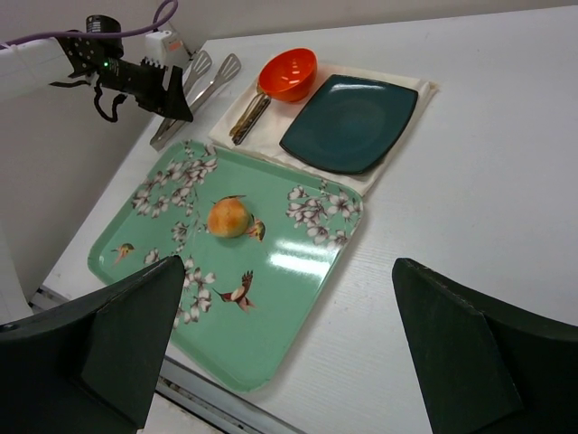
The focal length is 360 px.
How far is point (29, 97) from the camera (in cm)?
68.1
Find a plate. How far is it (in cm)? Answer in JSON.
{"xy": [354, 119], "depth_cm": 56.5}
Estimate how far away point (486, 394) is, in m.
0.079
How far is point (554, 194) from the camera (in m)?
0.409
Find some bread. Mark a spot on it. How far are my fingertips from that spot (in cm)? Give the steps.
Where the fingertips would meet: at (285, 265), depth ~ 14.9 cm
Bread: at (229, 217), depth ~ 53.2 cm
Forward = object depth - fingertip depth = 53.2 - 14.9 = 38.3 cm
Right of the fingertips ~ -8.3 cm
Down from the fingertips ~ -1.8 cm
Distance = sqrt(forward**2 + right**2 + down**2) = sqrt(38.3**2 + (-8.3)**2 + (-1.8)**2) = 39.2 cm
